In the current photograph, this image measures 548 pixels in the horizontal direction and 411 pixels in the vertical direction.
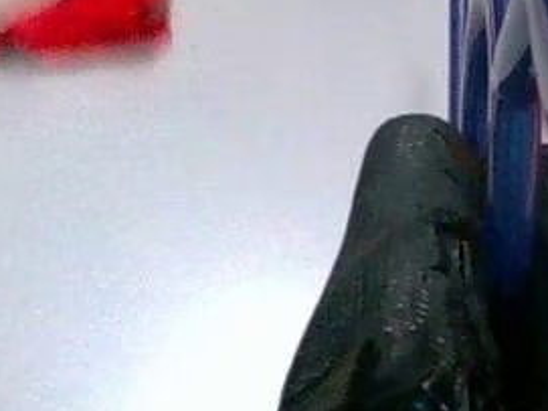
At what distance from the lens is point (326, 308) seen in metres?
0.07

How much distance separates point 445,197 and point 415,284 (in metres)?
0.01

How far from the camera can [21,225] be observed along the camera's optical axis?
0.36m

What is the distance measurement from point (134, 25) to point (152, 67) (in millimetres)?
34

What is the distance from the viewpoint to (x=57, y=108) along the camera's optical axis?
43.5cm

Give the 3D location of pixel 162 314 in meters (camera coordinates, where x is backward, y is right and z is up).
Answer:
(-0.305, -0.038, -0.037)

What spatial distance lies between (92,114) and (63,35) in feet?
0.23

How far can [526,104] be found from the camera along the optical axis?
0.07 meters

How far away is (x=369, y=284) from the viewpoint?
65 mm

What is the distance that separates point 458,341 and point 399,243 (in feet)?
0.03

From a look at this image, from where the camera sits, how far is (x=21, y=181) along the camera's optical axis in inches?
15.18

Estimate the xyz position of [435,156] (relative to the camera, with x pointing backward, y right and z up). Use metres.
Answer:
(-0.078, 0.015, 0.005)

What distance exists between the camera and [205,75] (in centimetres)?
44.9

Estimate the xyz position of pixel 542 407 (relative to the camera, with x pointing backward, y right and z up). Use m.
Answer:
(-0.061, 0.020, -0.015)

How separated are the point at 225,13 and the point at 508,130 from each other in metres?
0.47

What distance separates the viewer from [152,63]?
1.536 ft

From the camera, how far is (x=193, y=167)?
14.93 inches
